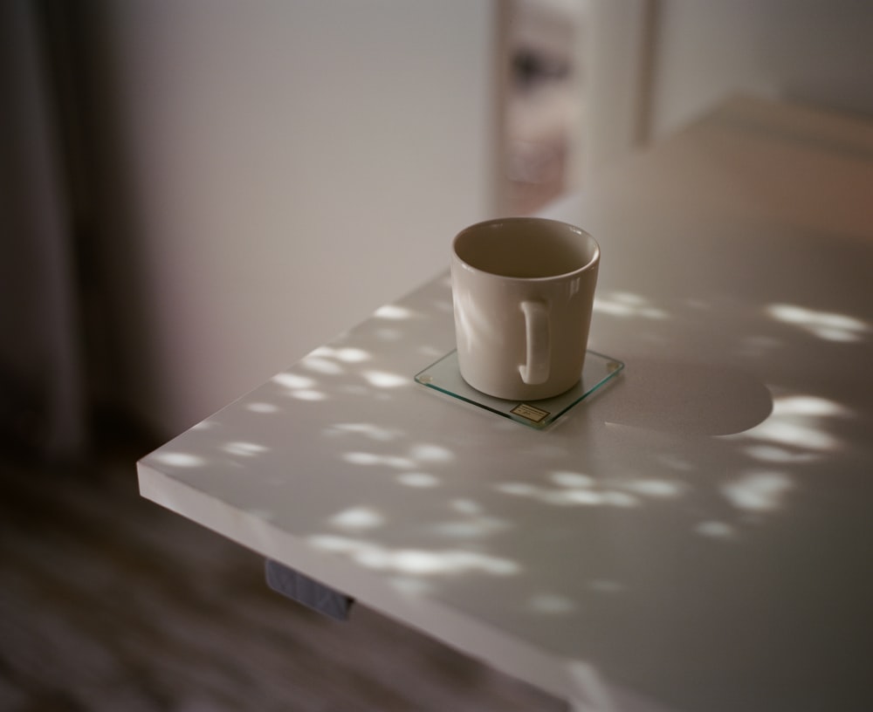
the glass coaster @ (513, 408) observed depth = 33.4 in.
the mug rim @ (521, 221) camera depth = 35.2 in.
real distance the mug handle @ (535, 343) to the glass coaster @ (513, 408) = 2.2 in.
